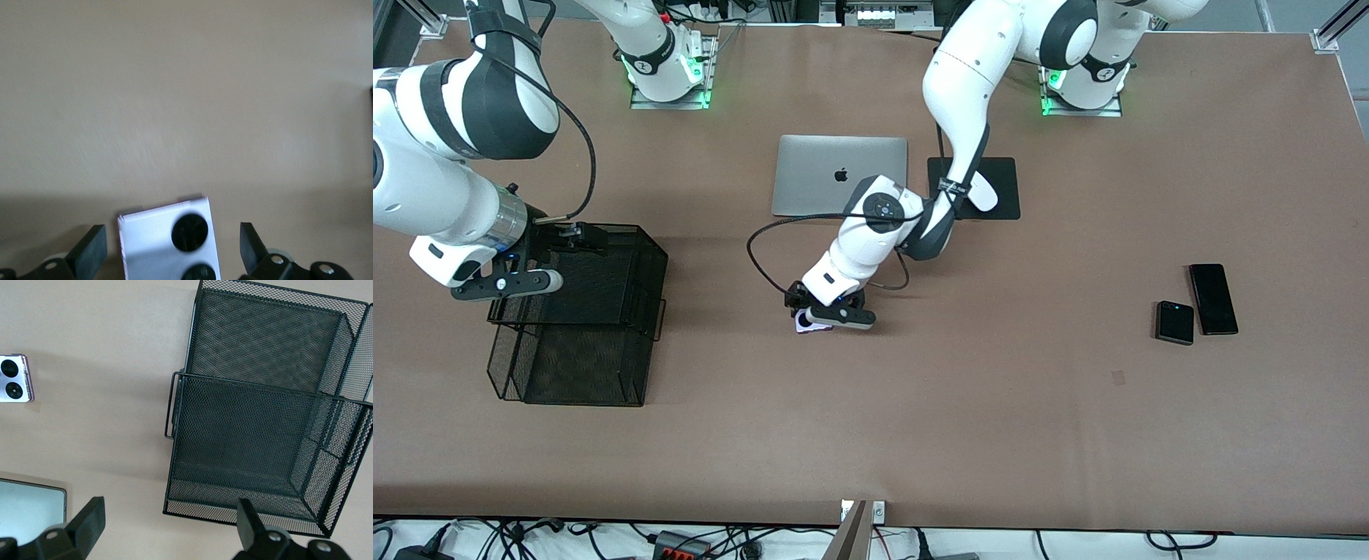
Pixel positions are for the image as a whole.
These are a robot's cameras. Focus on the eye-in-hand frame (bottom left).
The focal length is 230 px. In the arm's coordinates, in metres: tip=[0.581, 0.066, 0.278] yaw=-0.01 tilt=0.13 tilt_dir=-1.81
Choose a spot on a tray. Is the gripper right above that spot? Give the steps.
Tray: pixel (175, 420)
Going straight down, the gripper lands at: (184, 416)
Gap right in the image: about -0.008 m
Gap up in the image: about 0.025 m
Image right, in the arm's axes = (cos(yaw), sin(yaw)) = (cos(-0.01), sin(-0.01)) = (1.000, -0.010)
Image up, in the arm's axes = (-sin(yaw), cos(yaw)) = (0.010, 1.000)
Move = gap right * image right + gap up * image up = -0.008 * (1.000, -0.010) + 0.025 * (0.010, 1.000) = (-0.008, 0.025) m
Target = tip + move = (0.581, 0.066) + (-0.008, 0.025) = (0.573, 0.091) m
Distance to move = sqrt((-0.008)^2 + 0.025^2) = 0.026 m
Lined up (within 0.02 m)? 0.026 >= 0.02, so no
